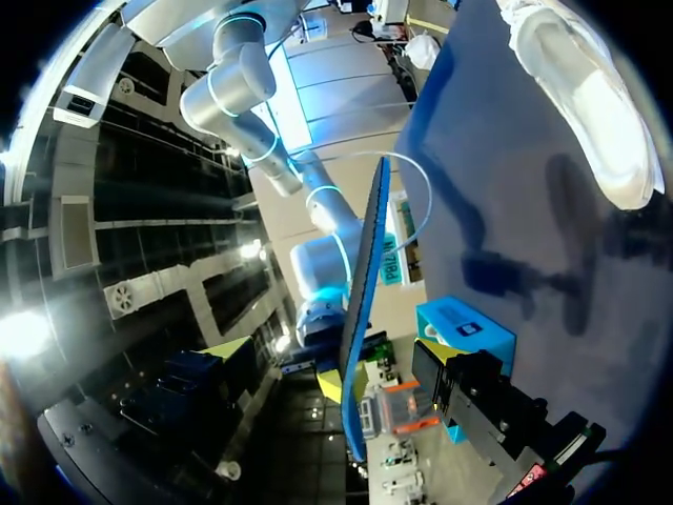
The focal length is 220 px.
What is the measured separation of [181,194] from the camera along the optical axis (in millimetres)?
4529

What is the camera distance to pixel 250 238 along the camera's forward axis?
23.339ft

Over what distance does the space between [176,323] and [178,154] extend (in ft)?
14.205

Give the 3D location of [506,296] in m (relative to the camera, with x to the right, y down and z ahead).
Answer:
(0.364, 0.082, 0.364)

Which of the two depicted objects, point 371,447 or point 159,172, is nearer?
point 371,447

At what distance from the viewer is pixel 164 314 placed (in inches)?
148.90

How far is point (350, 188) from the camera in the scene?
2.099m

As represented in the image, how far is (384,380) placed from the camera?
7040 mm

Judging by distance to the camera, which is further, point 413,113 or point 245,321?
point 245,321

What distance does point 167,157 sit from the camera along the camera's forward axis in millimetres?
4066

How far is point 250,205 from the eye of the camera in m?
6.607

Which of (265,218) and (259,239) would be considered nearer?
(265,218)

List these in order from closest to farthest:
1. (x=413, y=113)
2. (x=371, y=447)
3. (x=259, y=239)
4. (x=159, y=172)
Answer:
(x=413, y=113), (x=371, y=447), (x=159, y=172), (x=259, y=239)

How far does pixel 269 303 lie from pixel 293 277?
5.768 meters

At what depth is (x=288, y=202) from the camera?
2166 mm

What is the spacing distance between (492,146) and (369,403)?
3301mm

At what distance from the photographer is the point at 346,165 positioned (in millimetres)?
2009

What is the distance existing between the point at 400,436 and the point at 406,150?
127.41 inches

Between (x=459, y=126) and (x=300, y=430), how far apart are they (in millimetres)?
8064

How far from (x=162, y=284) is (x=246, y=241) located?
11.169 ft

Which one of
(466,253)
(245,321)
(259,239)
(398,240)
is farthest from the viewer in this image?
(259,239)

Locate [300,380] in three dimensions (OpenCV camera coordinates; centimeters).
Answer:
(-130.6, 465.3, 746.5)

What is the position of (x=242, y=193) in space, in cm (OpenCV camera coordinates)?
(-311.3, -217.6, 683.8)
